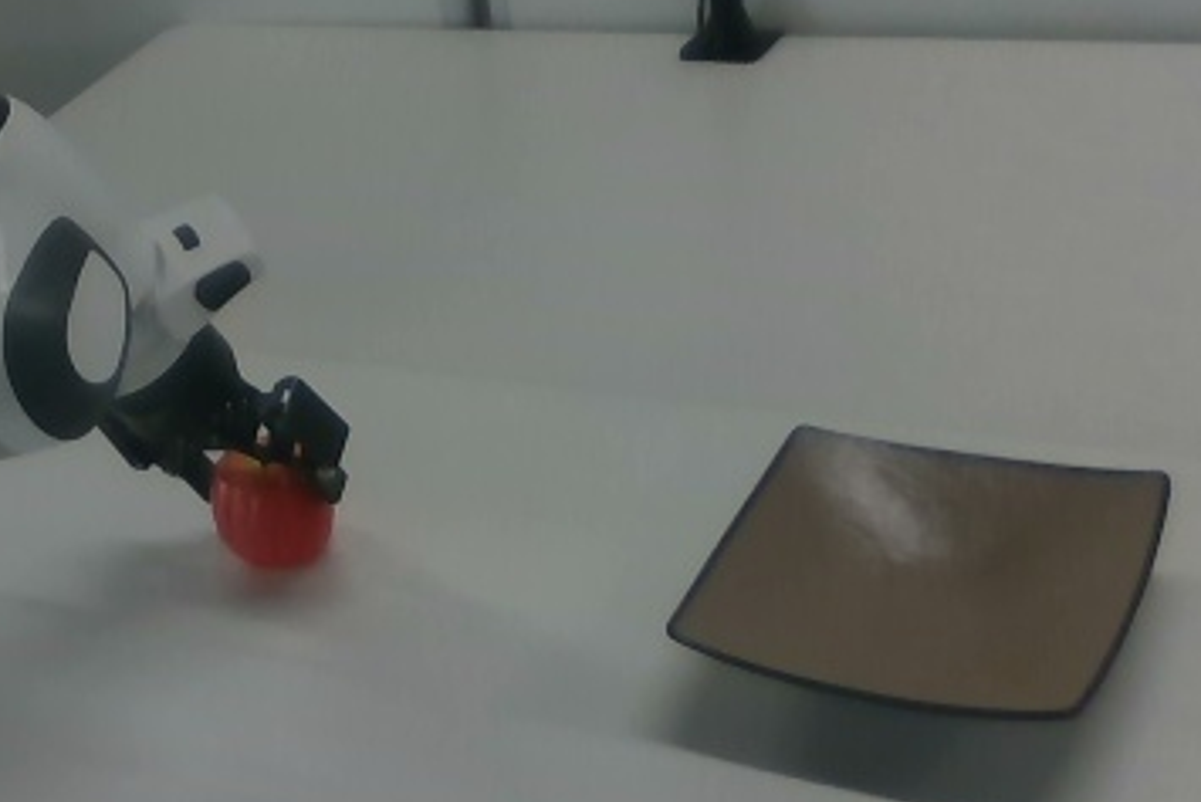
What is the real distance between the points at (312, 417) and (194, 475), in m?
0.13
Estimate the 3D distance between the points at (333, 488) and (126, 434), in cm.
12.8
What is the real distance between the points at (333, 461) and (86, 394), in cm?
22.7
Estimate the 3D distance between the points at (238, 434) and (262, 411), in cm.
2.6
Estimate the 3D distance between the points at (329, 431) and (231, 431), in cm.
5.7
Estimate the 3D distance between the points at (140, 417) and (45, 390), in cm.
17.2
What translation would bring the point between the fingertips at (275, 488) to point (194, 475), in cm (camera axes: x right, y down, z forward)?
-5.0, -0.8, 0.3
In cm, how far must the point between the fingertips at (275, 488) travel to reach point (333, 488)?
5.2
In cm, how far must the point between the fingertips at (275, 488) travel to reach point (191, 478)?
5.2
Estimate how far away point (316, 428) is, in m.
1.17
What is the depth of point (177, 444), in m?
1.21
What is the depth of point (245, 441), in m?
1.19
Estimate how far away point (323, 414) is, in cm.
117.8
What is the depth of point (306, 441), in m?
1.17
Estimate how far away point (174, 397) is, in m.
1.14
